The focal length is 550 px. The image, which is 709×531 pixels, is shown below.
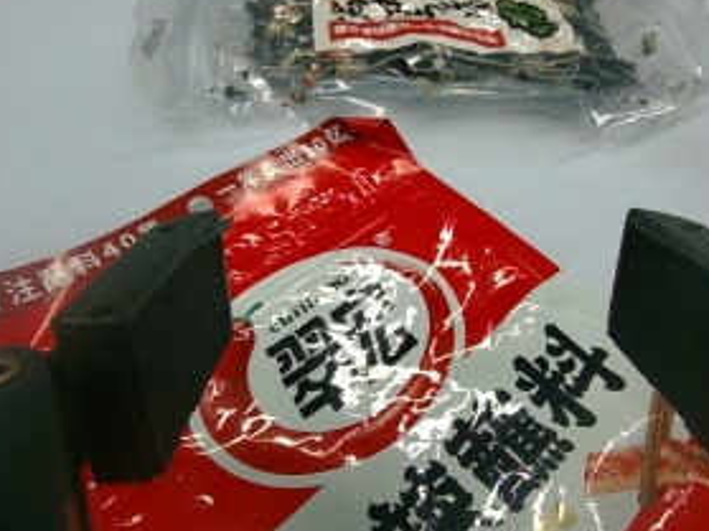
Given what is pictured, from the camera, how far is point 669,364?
0.296 ft

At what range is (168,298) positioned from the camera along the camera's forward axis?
0.08 metres

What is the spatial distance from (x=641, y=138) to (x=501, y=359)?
5.50 inches

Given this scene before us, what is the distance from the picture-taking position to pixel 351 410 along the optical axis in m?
0.15

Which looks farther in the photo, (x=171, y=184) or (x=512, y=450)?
(x=171, y=184)

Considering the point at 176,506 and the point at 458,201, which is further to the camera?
the point at 458,201

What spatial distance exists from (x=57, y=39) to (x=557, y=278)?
9.05 inches

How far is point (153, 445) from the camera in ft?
0.26

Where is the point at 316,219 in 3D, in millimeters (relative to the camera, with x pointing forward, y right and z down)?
(187, -12, -15)

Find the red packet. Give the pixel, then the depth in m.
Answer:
(382, 384), 0.153 m

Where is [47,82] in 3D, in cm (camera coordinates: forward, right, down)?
(22.7, -12.2, -7.3)

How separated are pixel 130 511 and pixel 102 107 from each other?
0.16 metres

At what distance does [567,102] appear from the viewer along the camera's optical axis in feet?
0.72

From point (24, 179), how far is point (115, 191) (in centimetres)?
3.2

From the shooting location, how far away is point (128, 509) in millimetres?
129

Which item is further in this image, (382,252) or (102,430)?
(382,252)

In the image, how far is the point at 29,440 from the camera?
0.197 feet

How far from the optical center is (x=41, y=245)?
17.9 centimetres
